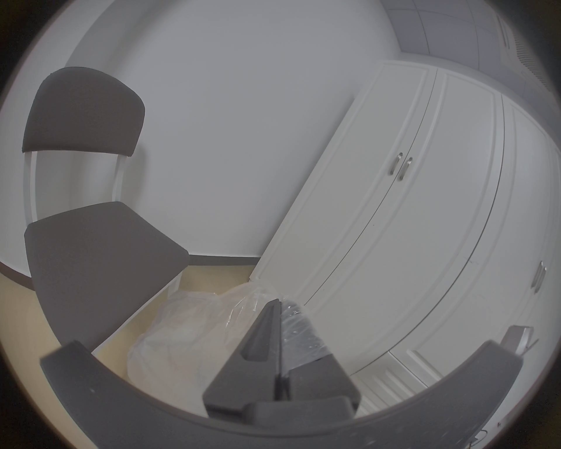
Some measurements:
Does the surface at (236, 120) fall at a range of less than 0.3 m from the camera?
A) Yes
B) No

B)

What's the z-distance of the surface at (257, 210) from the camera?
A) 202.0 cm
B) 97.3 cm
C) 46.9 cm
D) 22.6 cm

B)

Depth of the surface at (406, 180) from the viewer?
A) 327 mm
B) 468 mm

B)

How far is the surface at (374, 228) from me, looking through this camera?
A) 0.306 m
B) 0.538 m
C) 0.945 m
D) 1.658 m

B)

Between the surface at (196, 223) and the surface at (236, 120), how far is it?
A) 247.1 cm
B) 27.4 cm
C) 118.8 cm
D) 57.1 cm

D)

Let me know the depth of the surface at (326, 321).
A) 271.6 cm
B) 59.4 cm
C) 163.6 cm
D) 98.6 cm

B)

